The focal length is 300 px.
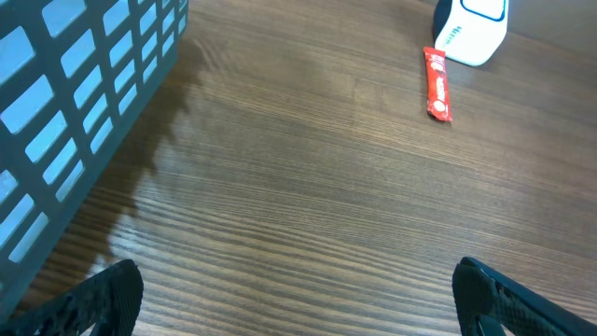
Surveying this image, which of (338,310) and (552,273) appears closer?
(338,310)

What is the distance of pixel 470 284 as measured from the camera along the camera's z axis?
8.4cm

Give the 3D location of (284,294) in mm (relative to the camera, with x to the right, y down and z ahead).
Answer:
(-11, 93, 224)

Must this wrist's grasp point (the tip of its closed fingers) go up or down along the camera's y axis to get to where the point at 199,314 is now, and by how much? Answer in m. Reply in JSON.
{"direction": "down", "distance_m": 0.065}

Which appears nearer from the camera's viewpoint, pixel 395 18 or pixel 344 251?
pixel 344 251

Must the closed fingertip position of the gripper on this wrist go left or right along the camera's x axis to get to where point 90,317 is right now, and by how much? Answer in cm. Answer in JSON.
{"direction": "left", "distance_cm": 4.9}

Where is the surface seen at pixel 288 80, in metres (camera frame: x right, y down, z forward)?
(-0.012, -0.102, 0.352)

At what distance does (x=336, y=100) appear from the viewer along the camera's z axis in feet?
1.159

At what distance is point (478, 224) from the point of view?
304 millimetres

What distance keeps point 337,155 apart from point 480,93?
275 mm

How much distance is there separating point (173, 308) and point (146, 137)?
0.147m

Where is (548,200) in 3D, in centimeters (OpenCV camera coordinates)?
(28.9, 3.7, 34.8)

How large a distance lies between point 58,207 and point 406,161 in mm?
300

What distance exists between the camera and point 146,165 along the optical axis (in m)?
0.253

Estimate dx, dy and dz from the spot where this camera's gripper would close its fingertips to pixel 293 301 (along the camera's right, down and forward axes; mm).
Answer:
(-3, 64, 128)

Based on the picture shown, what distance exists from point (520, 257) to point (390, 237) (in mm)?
141

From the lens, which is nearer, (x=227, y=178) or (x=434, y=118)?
(x=227, y=178)

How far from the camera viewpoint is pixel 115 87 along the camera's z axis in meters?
0.194

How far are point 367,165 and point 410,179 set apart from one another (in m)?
0.048

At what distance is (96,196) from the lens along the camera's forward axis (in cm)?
22.9

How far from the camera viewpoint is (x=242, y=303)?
0.703ft

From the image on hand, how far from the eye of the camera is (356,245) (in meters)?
0.260

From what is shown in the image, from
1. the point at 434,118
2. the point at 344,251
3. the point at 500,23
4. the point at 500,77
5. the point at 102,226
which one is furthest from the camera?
the point at 500,77

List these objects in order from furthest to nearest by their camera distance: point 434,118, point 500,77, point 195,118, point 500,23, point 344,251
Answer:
point 500,77 > point 500,23 > point 434,118 > point 195,118 > point 344,251

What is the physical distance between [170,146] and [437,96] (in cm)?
32.7

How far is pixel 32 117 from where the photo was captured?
0.128 m

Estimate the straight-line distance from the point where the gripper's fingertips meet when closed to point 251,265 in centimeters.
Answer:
14.5
